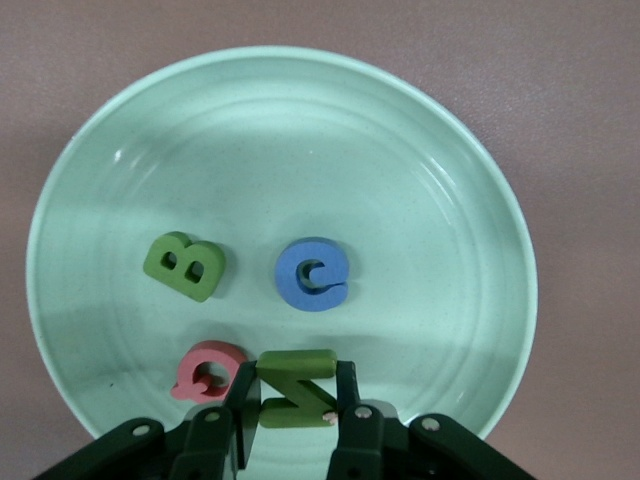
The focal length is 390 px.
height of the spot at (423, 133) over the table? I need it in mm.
16
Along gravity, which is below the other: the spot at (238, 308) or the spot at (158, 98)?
spot at (238, 308)
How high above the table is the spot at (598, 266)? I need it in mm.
0
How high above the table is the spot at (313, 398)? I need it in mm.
30
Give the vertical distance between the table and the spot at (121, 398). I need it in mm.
16
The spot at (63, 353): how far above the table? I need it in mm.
23
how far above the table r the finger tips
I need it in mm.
18
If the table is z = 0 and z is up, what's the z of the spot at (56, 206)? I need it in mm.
24
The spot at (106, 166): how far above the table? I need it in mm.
16
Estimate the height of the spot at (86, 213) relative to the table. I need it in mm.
16
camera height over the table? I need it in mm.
162
